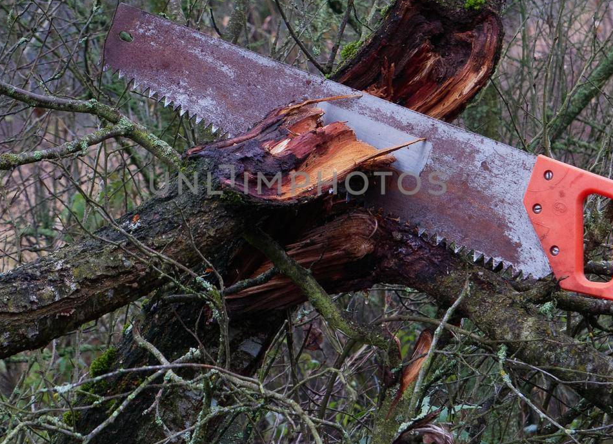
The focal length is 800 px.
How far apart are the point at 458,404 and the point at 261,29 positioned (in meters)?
5.11

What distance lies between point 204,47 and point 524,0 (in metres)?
4.08

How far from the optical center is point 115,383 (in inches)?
117

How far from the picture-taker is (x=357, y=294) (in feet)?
21.9

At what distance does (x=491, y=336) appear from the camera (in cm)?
277

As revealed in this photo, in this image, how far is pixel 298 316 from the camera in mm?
5113

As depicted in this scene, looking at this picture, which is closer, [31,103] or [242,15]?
[31,103]

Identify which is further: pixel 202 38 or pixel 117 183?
pixel 117 183

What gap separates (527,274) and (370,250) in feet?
1.89

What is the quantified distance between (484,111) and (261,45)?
214 centimetres

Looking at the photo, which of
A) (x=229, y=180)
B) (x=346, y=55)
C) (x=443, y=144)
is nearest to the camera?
(x=229, y=180)

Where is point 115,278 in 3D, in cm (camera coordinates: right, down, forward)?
(-60, 18, 251)

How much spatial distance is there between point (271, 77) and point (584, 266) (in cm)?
148

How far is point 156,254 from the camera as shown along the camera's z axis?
2.41 m

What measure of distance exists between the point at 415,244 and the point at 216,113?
1.02 metres

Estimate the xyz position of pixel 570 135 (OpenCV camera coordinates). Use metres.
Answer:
(2.15, -0.71, 6.49)

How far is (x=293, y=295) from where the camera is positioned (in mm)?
2979

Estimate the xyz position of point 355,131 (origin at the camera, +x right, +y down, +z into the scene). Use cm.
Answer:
(20, -36, 315)

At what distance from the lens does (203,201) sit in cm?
264

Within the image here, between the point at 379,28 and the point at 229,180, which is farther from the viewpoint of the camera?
the point at 379,28

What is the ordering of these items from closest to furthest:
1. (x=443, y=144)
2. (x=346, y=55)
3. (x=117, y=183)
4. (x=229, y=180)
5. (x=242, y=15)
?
(x=229, y=180), (x=443, y=144), (x=346, y=55), (x=242, y=15), (x=117, y=183)

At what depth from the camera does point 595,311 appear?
2.92m

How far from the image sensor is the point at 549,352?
262 cm
